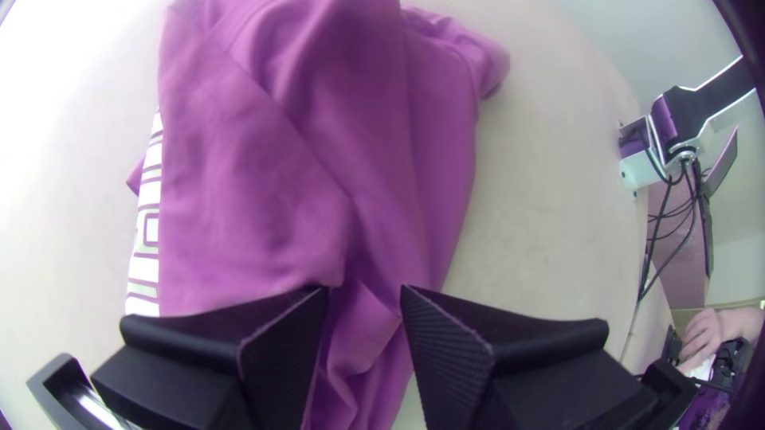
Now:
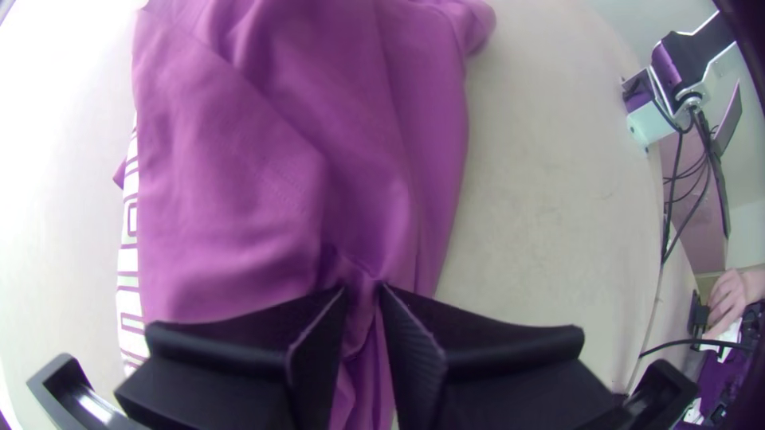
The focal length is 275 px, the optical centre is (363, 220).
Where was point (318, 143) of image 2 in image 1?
[347, 186]
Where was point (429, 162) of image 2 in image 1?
[438, 205]
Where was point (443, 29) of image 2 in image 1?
[463, 76]
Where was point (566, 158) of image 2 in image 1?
[558, 203]
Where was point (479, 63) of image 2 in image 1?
[489, 106]
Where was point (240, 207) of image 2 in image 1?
[274, 241]
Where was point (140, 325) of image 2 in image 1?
hidden
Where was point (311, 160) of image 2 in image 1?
[340, 202]
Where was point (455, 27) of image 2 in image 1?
[473, 71]
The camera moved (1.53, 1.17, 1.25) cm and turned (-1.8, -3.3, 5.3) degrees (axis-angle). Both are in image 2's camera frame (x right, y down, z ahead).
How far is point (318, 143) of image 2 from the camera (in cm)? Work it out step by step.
Same point in image 1: (347, 186)
Lens distortion: small
Without the rotation = (347, 186) rotated by (1.8, 3.3, -5.3) degrees = (359, 178)
Shift in x = 359 - 318 = 41 px
Pixels from centre = 359 - 363 = -4 px
Depth = (focal length * move right - pixels from centre * move ahead) / shift = (275 * 1.53 - (-4) * 1.25) / 41 = (420.75 - (-5)) / 41 = 425.75 / 41 = 10.4 cm
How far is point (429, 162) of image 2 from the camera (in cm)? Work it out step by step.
Same point in image 1: (438, 205)
Lens distortion: small
Without the rotation = (438, 205) rotated by (1.8, 3.3, -5.3) degrees = (453, 188)
Shift in y = 188 - 162 = 26 px
Pixels from centre = 188 - 220 = -32 px
Depth = (focal length * move down - pixels from centre * move ahead) / shift = (275 * 1.17 - (-32) * 1.25) / 26 = (321.75 - (-40)) / 26 = 361.75 / 26 = 13.9 cm
